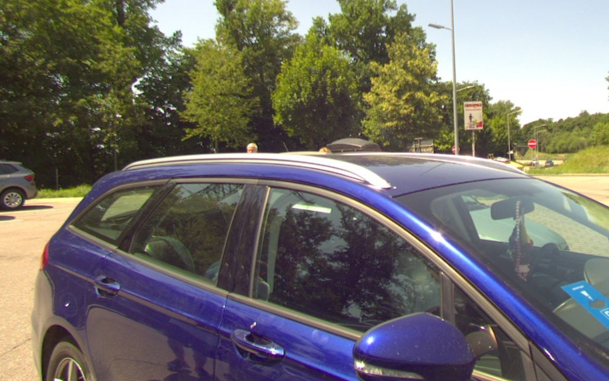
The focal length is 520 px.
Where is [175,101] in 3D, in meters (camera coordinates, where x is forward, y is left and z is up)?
(38.87, 9.12, 6.31)

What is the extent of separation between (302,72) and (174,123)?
10569mm

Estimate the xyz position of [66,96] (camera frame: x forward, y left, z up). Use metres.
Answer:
(26.98, 11.44, 4.51)

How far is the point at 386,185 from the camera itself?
2563 mm

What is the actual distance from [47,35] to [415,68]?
21.4 m

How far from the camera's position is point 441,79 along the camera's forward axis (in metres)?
23.4

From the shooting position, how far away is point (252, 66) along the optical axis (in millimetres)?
46742

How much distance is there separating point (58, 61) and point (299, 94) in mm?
14034

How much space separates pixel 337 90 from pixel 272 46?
1768cm

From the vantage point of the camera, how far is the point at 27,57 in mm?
26413

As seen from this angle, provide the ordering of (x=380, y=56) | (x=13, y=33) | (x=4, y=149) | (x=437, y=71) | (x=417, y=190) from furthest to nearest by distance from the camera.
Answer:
(x=380, y=56) → (x=13, y=33) → (x=4, y=149) → (x=437, y=71) → (x=417, y=190)

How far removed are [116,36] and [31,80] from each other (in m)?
5.21

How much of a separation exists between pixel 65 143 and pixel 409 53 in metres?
19.7

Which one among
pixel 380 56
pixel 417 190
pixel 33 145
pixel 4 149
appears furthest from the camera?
pixel 380 56

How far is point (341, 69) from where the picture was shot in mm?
35904

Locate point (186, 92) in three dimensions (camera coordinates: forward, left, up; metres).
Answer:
(40.12, 8.67, 7.13)

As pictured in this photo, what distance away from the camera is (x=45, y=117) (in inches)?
1033

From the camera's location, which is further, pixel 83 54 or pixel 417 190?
pixel 83 54

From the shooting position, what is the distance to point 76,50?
2894cm

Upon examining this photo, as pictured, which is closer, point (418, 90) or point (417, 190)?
point (417, 190)

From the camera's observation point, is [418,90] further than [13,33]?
No

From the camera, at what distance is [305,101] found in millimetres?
34423

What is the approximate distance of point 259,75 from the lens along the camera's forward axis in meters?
46.2
